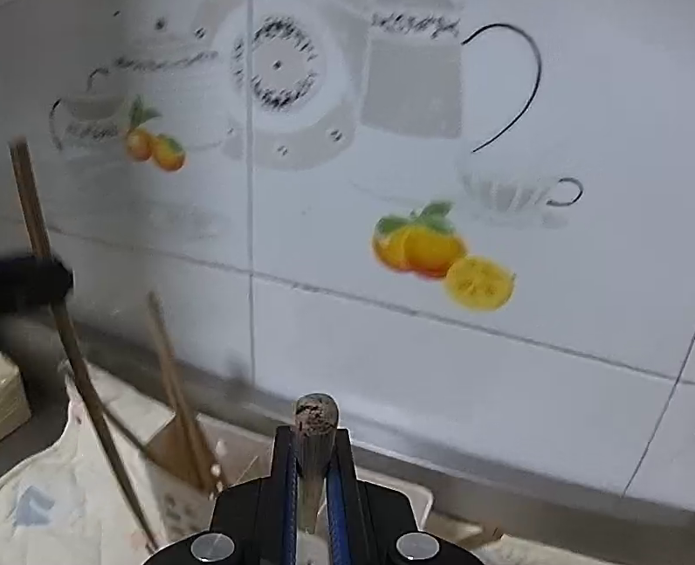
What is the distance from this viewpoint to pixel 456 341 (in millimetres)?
377

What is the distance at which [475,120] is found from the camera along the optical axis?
1.028 ft

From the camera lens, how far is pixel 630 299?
313mm

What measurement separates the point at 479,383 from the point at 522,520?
0.390 feet

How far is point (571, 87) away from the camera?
0.28 meters

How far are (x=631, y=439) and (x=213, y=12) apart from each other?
436 mm

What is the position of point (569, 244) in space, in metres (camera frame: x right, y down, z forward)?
(0.140, -0.025, 0.319)

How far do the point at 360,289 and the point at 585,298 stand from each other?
0.16 metres

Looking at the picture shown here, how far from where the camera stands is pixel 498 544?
385 mm

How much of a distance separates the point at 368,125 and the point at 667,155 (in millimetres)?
191

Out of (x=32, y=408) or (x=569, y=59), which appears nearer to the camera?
(x=569, y=59)

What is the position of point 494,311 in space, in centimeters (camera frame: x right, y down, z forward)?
(10.0, 1.9, 35.6)

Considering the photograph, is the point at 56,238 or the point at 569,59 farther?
the point at 56,238

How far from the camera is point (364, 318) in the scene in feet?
1.31

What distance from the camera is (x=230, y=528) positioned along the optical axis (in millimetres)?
83

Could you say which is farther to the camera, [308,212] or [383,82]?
[308,212]

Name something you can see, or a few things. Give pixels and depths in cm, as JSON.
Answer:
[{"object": "white utensil caddy", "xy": [183, 506], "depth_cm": 33.5}, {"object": "tiled wall", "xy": [393, 65], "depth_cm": 31.9}]

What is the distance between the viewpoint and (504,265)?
0.34m
